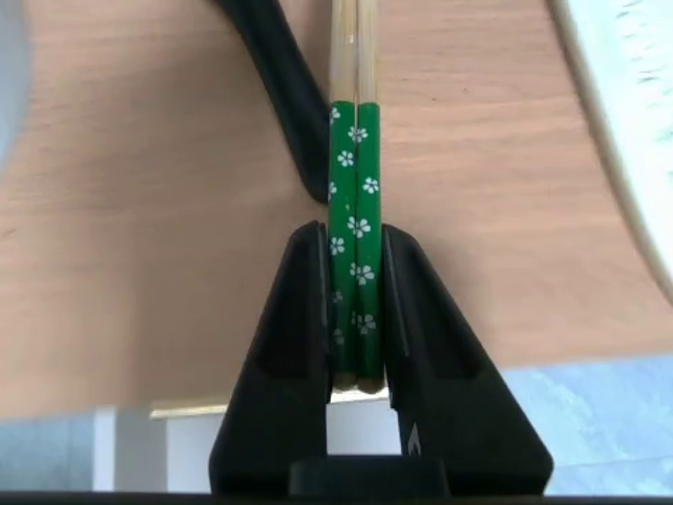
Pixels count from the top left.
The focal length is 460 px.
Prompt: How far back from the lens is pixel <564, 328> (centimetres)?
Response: Roughly 15.2 centimetres from the viewpoint.

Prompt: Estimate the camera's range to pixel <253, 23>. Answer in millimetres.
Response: 163 millimetres from the camera.

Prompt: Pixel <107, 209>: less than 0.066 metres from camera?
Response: Nope.

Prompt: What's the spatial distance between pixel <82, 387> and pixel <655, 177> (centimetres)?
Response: Around 19.9 centimetres.

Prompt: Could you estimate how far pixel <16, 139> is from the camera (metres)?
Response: I'd say 0.160 metres.

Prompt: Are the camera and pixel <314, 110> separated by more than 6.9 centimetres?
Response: Yep.

